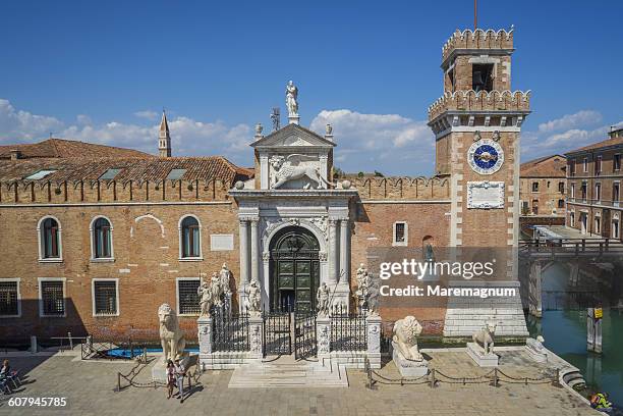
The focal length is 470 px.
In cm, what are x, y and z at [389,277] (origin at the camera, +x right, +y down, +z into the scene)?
(395, 354, 2381)

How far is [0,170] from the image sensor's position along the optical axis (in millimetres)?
26594

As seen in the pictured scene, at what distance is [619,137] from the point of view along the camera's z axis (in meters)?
41.3

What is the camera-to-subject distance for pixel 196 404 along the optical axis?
1638 cm

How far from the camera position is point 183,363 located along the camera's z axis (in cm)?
1906

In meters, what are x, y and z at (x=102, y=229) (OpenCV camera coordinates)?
(-10.57, 1.11, 23.72)

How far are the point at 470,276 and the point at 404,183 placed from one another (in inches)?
225

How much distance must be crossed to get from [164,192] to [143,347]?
779 centimetres

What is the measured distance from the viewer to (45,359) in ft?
68.5

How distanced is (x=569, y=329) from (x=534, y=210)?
33292mm

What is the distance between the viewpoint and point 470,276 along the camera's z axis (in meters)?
23.4

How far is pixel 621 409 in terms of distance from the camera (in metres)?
18.3

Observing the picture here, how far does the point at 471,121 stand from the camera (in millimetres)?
22688

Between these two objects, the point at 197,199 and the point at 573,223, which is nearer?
the point at 197,199

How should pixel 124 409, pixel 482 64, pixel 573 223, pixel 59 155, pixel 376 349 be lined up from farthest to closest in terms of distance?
pixel 573 223
pixel 59 155
pixel 482 64
pixel 376 349
pixel 124 409

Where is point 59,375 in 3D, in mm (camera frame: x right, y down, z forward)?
(-10235, 6803, 19078)

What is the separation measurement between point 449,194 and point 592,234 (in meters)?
26.4

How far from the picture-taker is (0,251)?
931 inches

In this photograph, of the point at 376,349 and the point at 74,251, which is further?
the point at 74,251

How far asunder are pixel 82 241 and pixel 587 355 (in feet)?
88.2

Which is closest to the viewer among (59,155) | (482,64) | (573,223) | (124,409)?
(124,409)

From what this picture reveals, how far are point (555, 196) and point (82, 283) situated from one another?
55309 mm

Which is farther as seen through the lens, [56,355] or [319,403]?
[56,355]
